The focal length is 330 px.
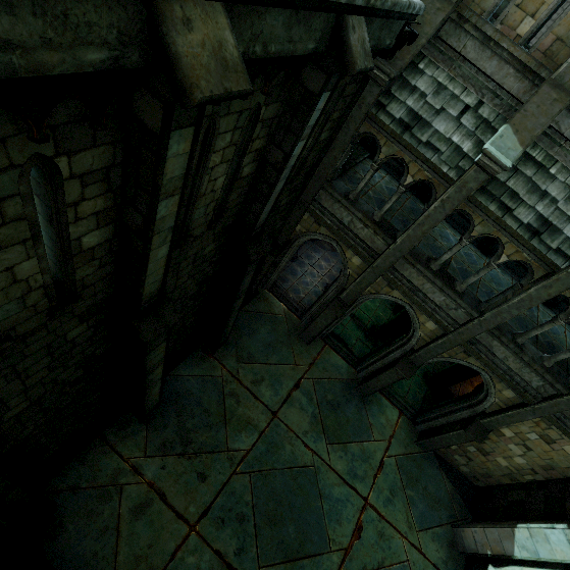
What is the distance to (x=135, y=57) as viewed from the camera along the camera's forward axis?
2.61 metres

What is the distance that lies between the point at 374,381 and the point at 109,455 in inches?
362

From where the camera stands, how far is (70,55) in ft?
7.34

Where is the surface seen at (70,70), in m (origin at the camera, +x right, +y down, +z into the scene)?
(-1.49, -1.49, 2.30)

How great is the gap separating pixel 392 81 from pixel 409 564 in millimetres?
14302

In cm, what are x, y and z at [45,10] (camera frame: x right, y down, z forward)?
(-144, -165, 199)

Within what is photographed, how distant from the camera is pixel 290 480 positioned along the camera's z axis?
10466 mm

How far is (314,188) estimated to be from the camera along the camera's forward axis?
33.0 ft

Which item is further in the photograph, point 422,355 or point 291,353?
point 291,353

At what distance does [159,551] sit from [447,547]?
32.2 feet

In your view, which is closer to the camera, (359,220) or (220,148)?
(220,148)

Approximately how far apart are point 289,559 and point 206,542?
250cm

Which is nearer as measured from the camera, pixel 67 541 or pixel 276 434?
pixel 67 541

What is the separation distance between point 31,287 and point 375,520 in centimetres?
1222

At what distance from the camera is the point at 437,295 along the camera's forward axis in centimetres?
993

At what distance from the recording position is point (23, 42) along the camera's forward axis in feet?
6.61

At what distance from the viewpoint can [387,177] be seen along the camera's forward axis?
14.1 metres

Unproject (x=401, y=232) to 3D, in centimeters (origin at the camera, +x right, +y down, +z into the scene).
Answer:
(347, -153, 978)

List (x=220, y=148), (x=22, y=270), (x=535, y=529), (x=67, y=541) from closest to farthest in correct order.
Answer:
1. (x=22, y=270)
2. (x=220, y=148)
3. (x=67, y=541)
4. (x=535, y=529)

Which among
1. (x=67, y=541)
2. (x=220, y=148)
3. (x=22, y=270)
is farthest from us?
(x=67, y=541)

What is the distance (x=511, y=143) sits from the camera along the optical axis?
718 centimetres

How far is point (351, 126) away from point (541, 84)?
4056 millimetres

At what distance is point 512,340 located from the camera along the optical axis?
369 inches
